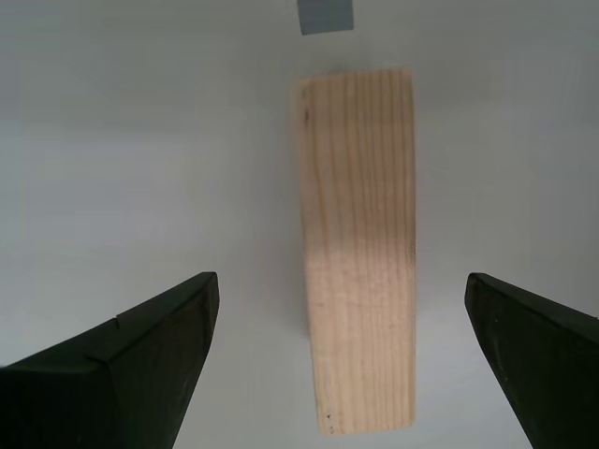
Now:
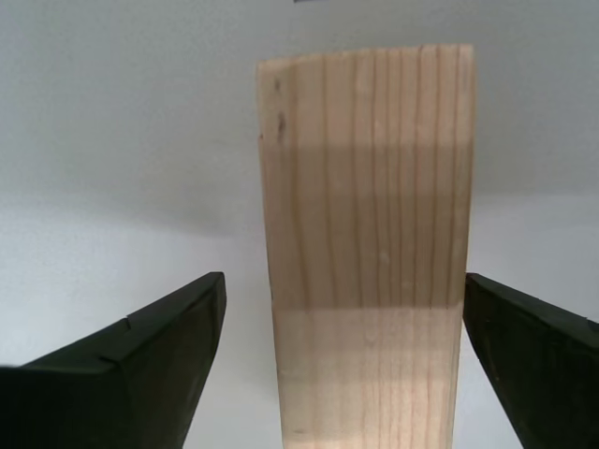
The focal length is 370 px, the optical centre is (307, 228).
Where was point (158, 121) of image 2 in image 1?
[205, 121]
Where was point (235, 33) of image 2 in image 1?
[260, 57]
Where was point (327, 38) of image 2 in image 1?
[324, 59]
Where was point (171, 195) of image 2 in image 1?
[214, 175]
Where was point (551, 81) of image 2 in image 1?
[484, 85]
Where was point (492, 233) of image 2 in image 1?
[450, 196]
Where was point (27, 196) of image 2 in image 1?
[106, 180]
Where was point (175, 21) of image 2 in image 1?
[217, 51]
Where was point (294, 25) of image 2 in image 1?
[301, 51]
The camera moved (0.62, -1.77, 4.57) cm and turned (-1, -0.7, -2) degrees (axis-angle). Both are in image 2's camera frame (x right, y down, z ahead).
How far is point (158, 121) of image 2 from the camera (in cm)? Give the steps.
Same point in image 1: (205, 121)
Lens distortion: small
With the camera's turn undone = (205, 121) rotated by (1, 0.7, 2) degrees = (213, 111)
Parallax in x = 213 - 158 = 55 px
Pixels from centre = 213 - 307 = -94 px
Depth = (focal length * move right - pixels from centre * move ahead) / parallax = (370 * 0.62 - (-94) * 4.57) / 55 = (229.4 - (-429.58)) / 55 = 658.98 / 55 = 12.0 cm
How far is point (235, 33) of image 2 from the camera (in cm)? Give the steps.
Same point in image 1: (260, 57)
Lens distortion: small
With the camera's turn undone = (260, 57) rotated by (1, 0.7, 2) degrees = (270, 48)
Parallax in x = 270 - 235 = 35 px
Pixels from centre = 270 - 307 = -37 px
Depth = (focal length * move right - pixels from centre * move ahead) / parallax = (370 * 0.62 - (-37) * 4.57) / 35 = (229.4 - (-169.09)) / 35 = 398.49 / 35 = 11.4 cm
